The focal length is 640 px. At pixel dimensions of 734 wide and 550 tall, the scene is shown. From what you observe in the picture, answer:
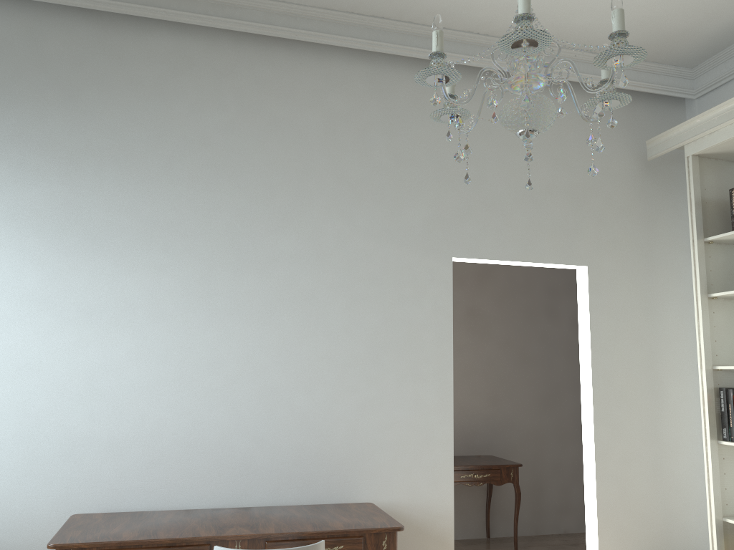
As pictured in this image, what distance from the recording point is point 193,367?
325 centimetres

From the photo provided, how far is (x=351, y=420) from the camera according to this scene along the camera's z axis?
3.42 meters

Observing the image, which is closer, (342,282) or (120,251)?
(120,251)

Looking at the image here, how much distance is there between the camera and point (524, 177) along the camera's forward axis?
392 centimetres

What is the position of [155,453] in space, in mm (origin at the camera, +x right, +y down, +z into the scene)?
(-1044, 885, 3145)

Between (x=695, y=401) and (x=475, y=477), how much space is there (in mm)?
1597

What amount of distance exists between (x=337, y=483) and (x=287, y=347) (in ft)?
2.50

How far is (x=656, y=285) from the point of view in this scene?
4.06 meters

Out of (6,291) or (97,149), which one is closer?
(6,291)

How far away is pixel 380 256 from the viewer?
3.60 metres

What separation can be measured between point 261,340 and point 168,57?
161 cm

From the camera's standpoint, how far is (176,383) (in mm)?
3216

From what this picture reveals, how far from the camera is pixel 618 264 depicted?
4.01 meters

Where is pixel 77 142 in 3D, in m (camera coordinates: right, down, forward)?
(-1.48, -0.68, 3.26)

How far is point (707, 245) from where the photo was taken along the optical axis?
372cm

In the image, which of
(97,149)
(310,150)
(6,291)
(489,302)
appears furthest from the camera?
(489,302)

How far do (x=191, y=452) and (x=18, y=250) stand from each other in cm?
131

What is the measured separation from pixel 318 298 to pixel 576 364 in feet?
10.2

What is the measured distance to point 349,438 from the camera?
3407 mm

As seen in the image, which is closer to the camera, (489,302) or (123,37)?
(123,37)

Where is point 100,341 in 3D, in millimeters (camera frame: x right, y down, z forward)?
(-1321, 332, 3152)

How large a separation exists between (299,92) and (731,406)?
2965 millimetres

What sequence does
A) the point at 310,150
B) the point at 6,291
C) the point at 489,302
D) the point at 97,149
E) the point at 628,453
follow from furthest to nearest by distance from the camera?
the point at 489,302 > the point at 628,453 > the point at 310,150 > the point at 97,149 > the point at 6,291
